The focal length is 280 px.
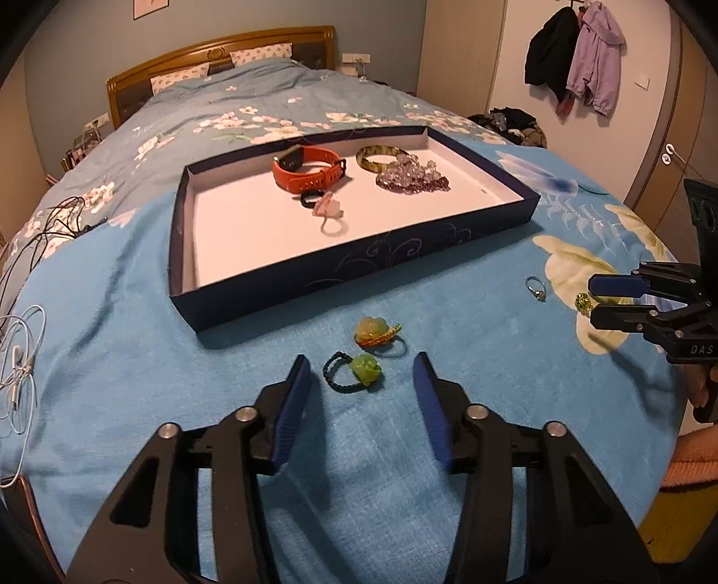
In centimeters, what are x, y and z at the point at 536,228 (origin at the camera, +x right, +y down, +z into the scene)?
(17.1, -6.0, 22.8)

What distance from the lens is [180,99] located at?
1.042m

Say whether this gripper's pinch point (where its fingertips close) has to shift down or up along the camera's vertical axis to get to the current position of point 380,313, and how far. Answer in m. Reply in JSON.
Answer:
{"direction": "up", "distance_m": 0.022}

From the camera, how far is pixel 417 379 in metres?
0.114

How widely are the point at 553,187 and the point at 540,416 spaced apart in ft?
1.109

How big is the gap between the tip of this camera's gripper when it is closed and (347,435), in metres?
0.036

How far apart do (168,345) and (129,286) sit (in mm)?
75

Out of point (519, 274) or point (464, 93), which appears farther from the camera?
point (464, 93)

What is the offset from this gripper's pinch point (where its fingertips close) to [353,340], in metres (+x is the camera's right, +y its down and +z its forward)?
(-0.004, -0.009, 0.012)

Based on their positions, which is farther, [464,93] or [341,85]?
[464,93]

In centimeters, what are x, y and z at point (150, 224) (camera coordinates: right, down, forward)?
(-19.7, -6.0, 19.6)

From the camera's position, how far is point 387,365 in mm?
135

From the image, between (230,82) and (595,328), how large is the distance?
1920 mm

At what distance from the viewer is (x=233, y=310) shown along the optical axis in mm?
140

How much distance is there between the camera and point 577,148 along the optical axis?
3.542 feet

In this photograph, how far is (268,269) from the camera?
13.2cm

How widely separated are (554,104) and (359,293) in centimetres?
185.4

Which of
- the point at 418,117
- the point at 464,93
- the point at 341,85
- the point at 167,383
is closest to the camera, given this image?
the point at 167,383

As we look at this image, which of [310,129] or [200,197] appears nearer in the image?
[200,197]

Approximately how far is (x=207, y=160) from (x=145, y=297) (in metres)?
0.158

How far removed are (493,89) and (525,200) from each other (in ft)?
6.534

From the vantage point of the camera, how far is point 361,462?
10.2 cm

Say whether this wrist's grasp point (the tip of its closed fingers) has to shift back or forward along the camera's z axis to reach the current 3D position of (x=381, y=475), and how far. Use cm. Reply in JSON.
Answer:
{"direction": "back", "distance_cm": 3.2}

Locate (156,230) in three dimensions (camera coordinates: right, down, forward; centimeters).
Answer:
(-18.3, -5.3, 19.2)

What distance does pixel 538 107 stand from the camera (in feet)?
3.896

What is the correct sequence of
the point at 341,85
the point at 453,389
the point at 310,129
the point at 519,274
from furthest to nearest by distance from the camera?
1. the point at 341,85
2. the point at 310,129
3. the point at 519,274
4. the point at 453,389

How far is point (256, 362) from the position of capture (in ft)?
0.426
